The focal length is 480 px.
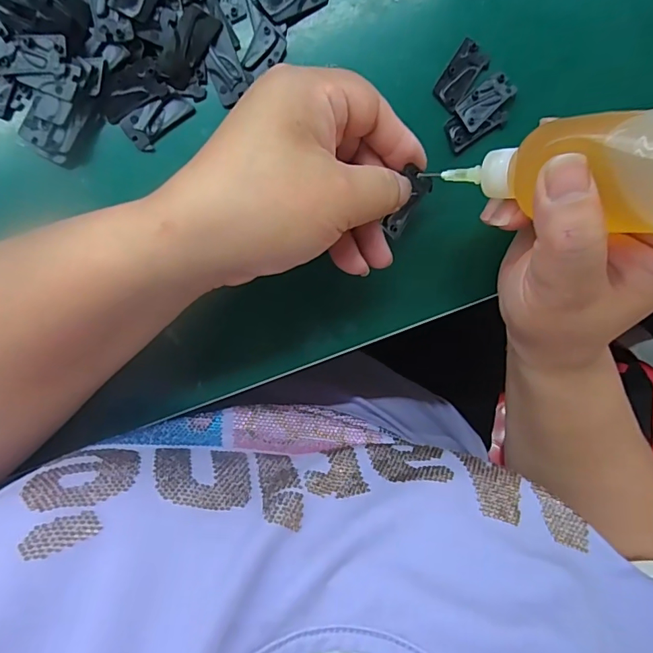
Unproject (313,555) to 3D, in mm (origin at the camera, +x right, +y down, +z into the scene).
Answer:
(-5, 85, 179)

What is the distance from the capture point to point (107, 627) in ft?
0.48

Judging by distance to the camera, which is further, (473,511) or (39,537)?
(473,511)

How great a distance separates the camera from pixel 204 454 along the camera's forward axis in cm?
22.7

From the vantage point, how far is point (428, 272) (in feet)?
0.90

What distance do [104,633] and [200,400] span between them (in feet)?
0.44

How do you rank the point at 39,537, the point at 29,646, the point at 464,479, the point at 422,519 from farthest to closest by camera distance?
the point at 464,479 → the point at 422,519 → the point at 39,537 → the point at 29,646

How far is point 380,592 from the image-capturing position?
0.18 metres

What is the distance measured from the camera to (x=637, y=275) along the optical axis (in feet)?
0.63

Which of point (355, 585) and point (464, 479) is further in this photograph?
point (464, 479)

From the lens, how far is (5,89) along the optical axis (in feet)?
0.76

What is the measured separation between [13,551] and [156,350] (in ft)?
0.39

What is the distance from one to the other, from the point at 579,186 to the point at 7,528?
0.23m

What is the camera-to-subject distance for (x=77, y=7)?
0.22m

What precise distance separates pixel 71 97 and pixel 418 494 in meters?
0.24

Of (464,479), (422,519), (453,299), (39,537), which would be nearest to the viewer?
(39,537)

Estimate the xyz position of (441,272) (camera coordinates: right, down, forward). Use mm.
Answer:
(65, -31, 273)

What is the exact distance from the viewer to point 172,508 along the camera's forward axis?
0.19 m

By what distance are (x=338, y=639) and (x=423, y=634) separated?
0.099 feet

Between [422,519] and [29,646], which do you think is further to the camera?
[422,519]

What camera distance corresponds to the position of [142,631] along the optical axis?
14.6 cm

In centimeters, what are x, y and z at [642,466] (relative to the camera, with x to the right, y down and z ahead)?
(18.3, 8.1, 28.1)
